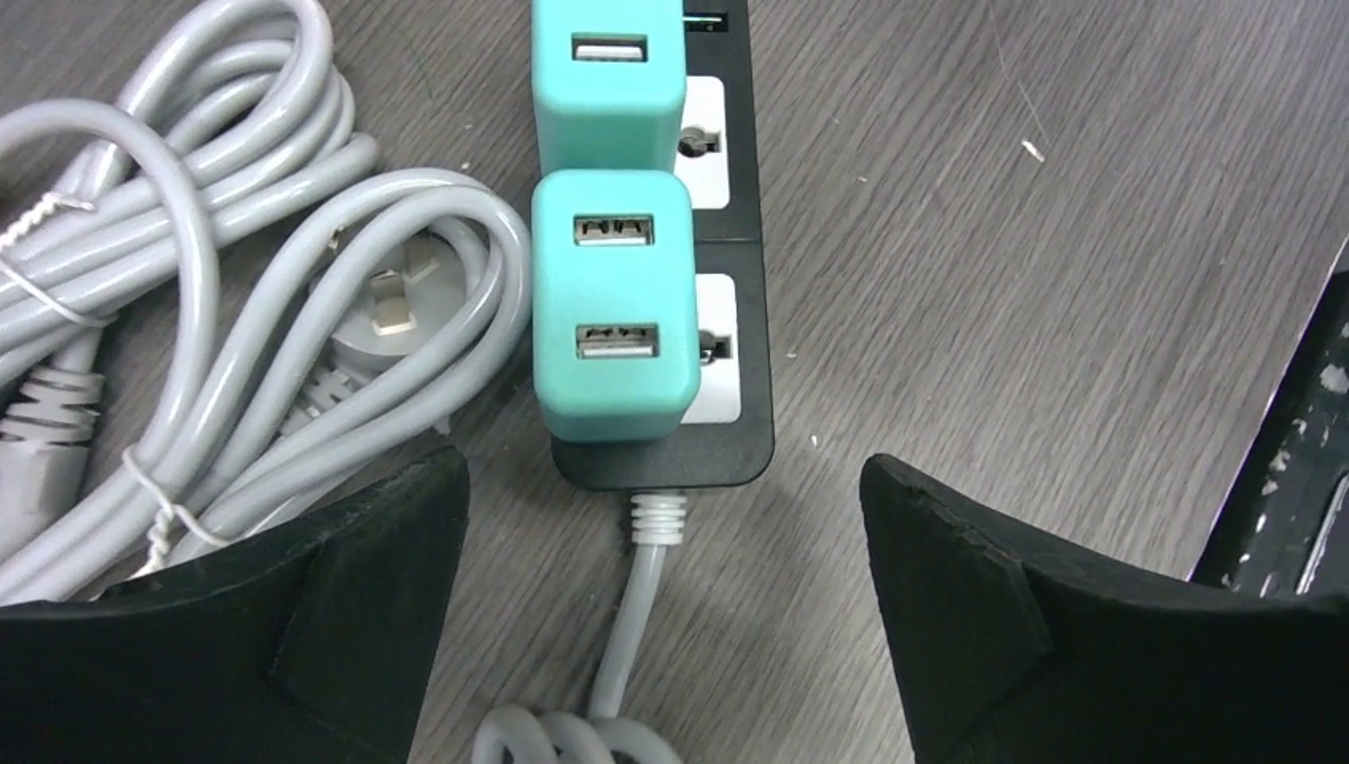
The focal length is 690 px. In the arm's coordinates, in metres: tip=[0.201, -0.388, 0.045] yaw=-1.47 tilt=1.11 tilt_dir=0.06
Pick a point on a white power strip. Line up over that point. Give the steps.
White power strip: pixel (705, 171)
Going straight down, the gripper lands at: (662, 468)
Error right in the image ≈ 0.009 m
Error up in the image ≈ 0.067 m
Image right, in the arm's axes = (cos(yaw), sin(yaw)) = (cos(-1.47), sin(-1.47)) = (0.101, -0.995)
Image up, in the arm's axes = (-sin(yaw), cos(yaw)) = (0.995, 0.101)
Move = error right × image right + error up × image up = 0.009 × (0.101, -0.995) + 0.067 × (0.995, 0.101) = (0.068, -0.002) m
Target = tip + move = (0.201, -0.388) + (0.068, -0.002) = (0.269, -0.390) m
Length of the move = √(0.068² + (-0.002)²) = 0.068 m
Already lined up (within 0.02 m)? 0.068 ≥ 0.02, so no
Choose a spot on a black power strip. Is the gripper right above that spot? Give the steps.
Black power strip: pixel (710, 454)
Going straight down, the gripper lands at: (662, 468)
Error right in the image ≈ 0.010 m
Error up in the image ≈ 0.003 m
Image right, in the arm's axes = (cos(yaw), sin(yaw)) = (cos(-1.47), sin(-1.47)) = (0.101, -0.995)
Image up, in the arm's axes = (-sin(yaw), cos(yaw)) = (0.995, 0.101)
Move = error right × image right + error up × image up = 0.010 × (0.101, -0.995) + 0.003 × (0.995, 0.101) = (0.004, -0.010) m
Target = tip + move = (0.201, -0.388) + (0.004, -0.010) = (0.205, -0.398) m
Length of the move = √(0.004² + (-0.010)²) = 0.011 m
Lined up (within 0.02 m)? 0.011 < 0.02, so yes
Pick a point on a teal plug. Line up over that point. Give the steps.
Teal plug: pixel (616, 293)
Going straight down, the gripper lands at: (662, 468)
Error right in the image ≈ -0.010 m
Error up in the image ≈ 0.021 m
Image right, in the arm's axes = (cos(yaw), sin(yaw)) = (cos(-1.47), sin(-1.47)) = (0.101, -0.995)
Image up, in the arm's axes = (-sin(yaw), cos(yaw)) = (0.995, 0.101)
Move = error right × image right + error up × image up = -0.010 × (0.101, -0.995) + 0.021 × (0.995, 0.101) = (0.020, 0.012) m
Target = tip + move = (0.201, -0.388) + (0.020, 0.012) = (0.221, -0.376) m
Length of the move = √(0.020² + 0.012²) = 0.023 m
Already lined up (within 0.02 m)? 0.023 ≥ 0.02, so no
